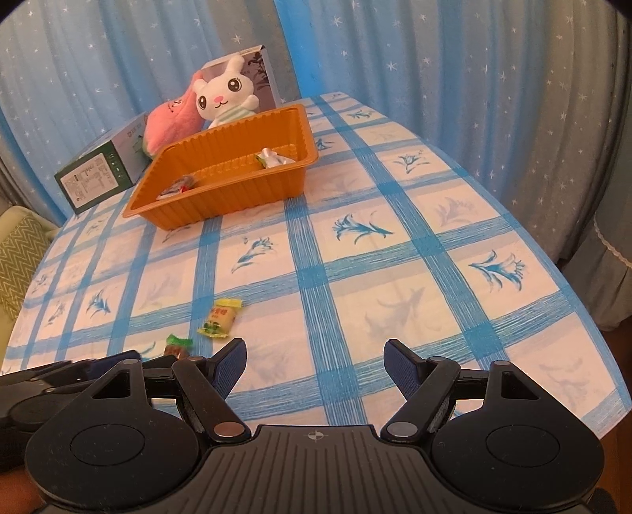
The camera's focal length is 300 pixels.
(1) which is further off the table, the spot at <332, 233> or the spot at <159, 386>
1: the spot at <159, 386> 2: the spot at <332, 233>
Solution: 1
